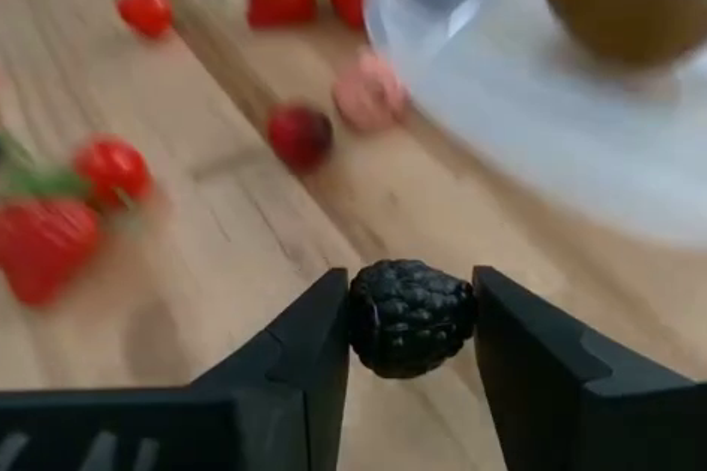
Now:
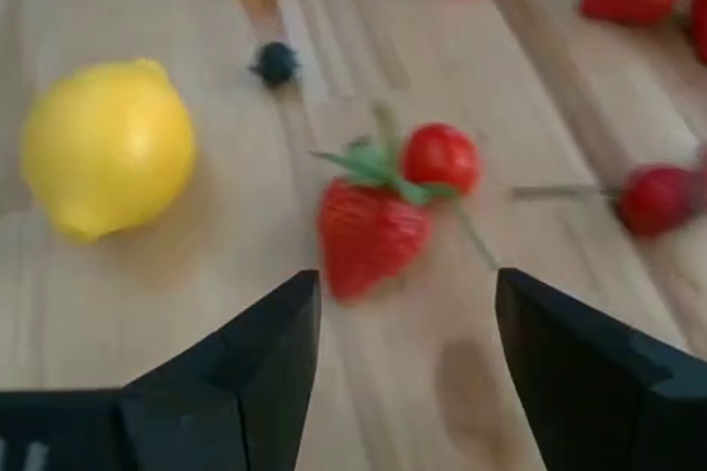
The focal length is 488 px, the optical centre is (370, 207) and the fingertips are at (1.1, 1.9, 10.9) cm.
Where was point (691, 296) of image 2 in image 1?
[347, 201]
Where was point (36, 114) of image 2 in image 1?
out of view
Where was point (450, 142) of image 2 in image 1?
[109, 150]
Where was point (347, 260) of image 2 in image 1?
[19, 269]
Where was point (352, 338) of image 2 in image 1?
[48, 336]
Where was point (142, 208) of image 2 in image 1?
out of view
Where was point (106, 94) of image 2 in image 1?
out of view
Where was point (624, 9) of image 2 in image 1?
[276, 17]
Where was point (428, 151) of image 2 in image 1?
[93, 164]
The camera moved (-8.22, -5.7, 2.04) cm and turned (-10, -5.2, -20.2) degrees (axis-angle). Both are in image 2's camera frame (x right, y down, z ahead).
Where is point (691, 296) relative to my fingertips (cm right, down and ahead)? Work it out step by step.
In image 1: (347, 201)
Lens distortion: small
Without the rotation = (347, 201) rotated by (10, 5.2, 20.2) degrees = (409, 117)
Disparity in x = 409 - 691 = -282 px
Pixels from centre = 409 - 370 = 39 px
Depth = (focal length * move right - pixels from centre * move ahead) / disparity = (488 * (-8.22) - 39 * 2.04) / (-282) = (-4011.36 - 79.56) / (-282) = -4090.92 / (-282) = 14.5 cm
Right of the camera ≈ 9.7 cm
Down from the camera ≈ 2.7 cm
From the fingertips = (right, down, depth) - fingertips = (9.7, 2.7, 14.5) - (1.1, 1.9, 10.9) = (8.6, 0.8, 3.6) cm
Between the fingers? no
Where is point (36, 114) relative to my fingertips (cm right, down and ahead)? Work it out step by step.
In image 1: out of view, so can't triangulate
Depth ≈ 12.6 cm
Right of the camera ≈ -8.8 cm
Down from the camera ≈ -2.4 cm
From the fingertips = (right, down, depth) - fingertips = (-8.8, -2.4, 12.6) - (1.1, 1.9, 10.9) = (-9.9, -4.3, 1.7) cm
Between the fingers? no
